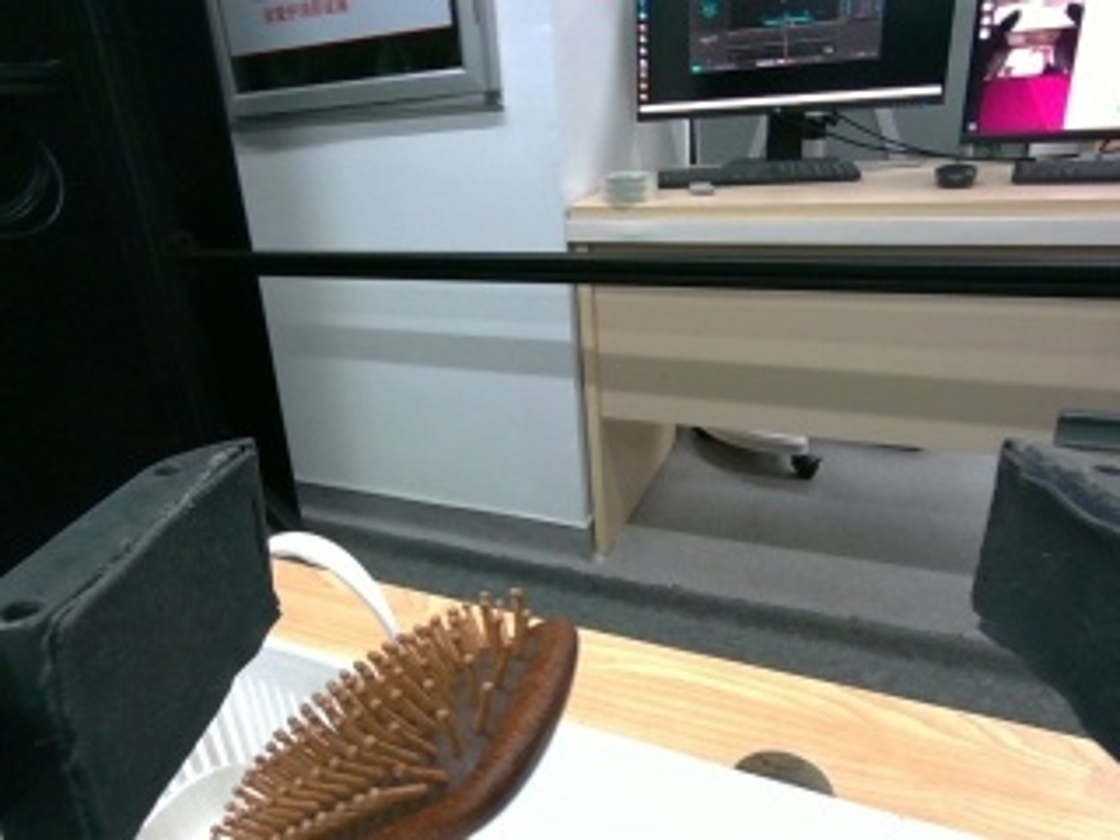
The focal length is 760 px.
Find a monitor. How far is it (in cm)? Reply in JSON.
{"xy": [736, 57], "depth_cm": 150.4}
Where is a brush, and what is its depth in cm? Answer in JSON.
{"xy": [400, 761], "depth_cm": 18.9}
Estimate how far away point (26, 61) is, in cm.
123.5
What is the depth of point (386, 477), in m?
1.768
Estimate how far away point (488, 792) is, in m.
0.174
